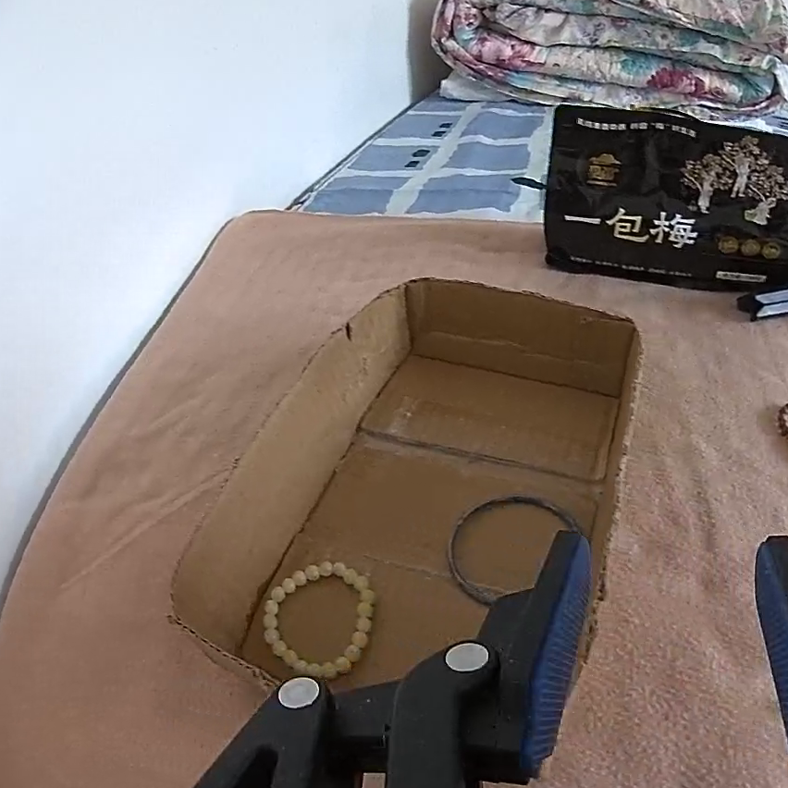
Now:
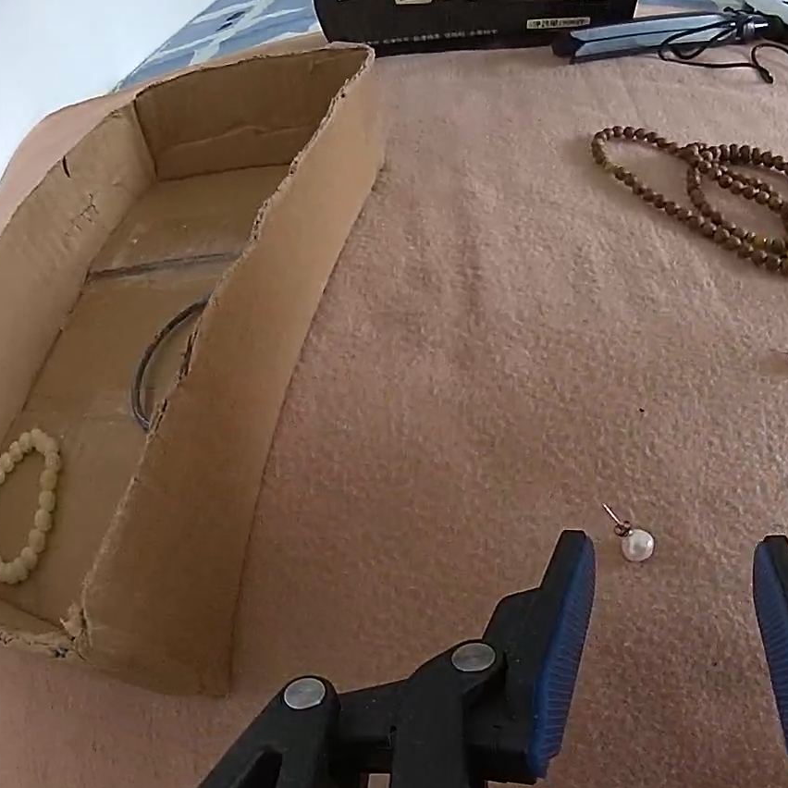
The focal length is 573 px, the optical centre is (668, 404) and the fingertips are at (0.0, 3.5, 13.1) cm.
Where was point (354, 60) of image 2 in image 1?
[624, 330]
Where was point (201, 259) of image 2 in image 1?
[489, 458]
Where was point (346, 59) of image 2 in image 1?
[615, 326]
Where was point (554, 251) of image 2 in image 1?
[759, 510]
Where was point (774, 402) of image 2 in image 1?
out of view
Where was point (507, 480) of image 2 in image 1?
[739, 665]
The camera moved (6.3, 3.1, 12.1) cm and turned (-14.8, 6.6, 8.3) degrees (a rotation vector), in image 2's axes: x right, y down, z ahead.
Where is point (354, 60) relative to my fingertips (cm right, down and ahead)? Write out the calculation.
Same point in image 1: (624, 330)
Lens distortion: too large to triangulate
Depth by eye ≈ 19.4 cm
Right of the camera ≈ -14.2 cm
Down from the camera ≈ -15.5 cm
Offset = (right, down, depth) - fingertips = (-14.2, -15.5, 19.4) - (0.0, 3.5, 13.1) = (-14.2, -19.0, 6.3) cm
Between the fingers? no
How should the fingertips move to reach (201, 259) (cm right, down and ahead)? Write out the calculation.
Same point in image 1: (489, 458)
Lens distortion: too large to triangulate
Depth by eye ≈ 18.1 cm
Right of the camera ≈ -20.5 cm
Down from the camera ≈ -6.4 cm
Offset = (right, down, depth) - fingertips = (-20.5, -6.4, 18.1) - (0.0, 3.5, 13.1) = (-20.5, -9.9, 5.0) cm
Between the fingers? no
